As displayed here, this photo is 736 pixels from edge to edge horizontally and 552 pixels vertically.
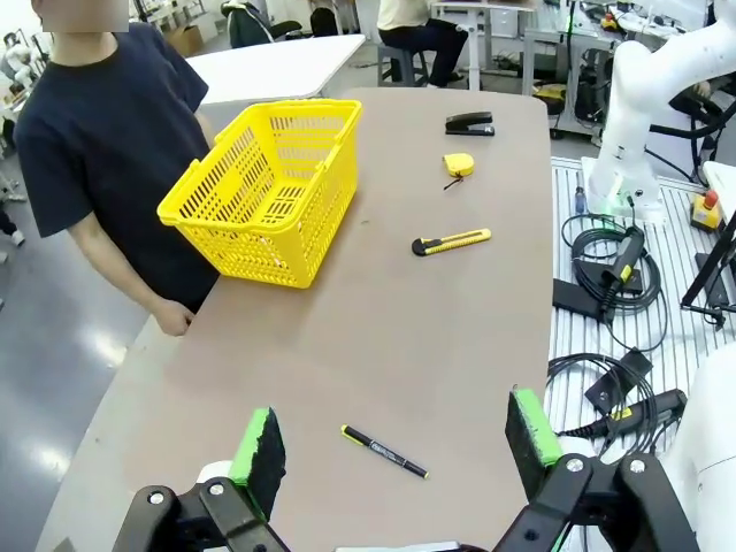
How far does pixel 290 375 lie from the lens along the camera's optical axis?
61.6cm

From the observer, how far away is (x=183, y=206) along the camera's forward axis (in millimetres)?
660

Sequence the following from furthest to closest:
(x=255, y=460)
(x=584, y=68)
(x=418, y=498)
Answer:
(x=584, y=68)
(x=418, y=498)
(x=255, y=460)

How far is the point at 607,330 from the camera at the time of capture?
28.73 inches

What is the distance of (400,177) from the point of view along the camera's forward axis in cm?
87.1

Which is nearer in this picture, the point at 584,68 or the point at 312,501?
the point at 312,501

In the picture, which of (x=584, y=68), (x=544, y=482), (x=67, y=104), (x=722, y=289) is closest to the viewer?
(x=544, y=482)

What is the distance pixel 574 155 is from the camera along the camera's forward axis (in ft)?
7.31

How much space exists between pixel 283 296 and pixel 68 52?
58.2cm

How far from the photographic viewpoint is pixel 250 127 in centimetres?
79.3

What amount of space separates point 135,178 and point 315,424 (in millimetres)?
545

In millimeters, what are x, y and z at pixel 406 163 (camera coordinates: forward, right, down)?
(899, 90, -256)

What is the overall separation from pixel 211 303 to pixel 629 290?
847 mm

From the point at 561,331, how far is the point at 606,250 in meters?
0.26

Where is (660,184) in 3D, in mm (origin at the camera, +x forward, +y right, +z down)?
(959, 842, -270)

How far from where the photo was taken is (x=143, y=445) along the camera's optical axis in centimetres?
56.5

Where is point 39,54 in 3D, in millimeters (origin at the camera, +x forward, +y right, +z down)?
(2836, -3348, -2302)

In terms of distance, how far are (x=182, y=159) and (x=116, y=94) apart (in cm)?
20.4

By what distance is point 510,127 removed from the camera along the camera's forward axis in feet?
3.11

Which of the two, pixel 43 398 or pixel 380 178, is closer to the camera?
pixel 380 178

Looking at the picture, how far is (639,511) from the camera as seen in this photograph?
0.07 m

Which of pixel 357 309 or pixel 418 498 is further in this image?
pixel 357 309

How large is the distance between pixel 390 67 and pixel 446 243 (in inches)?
116.82
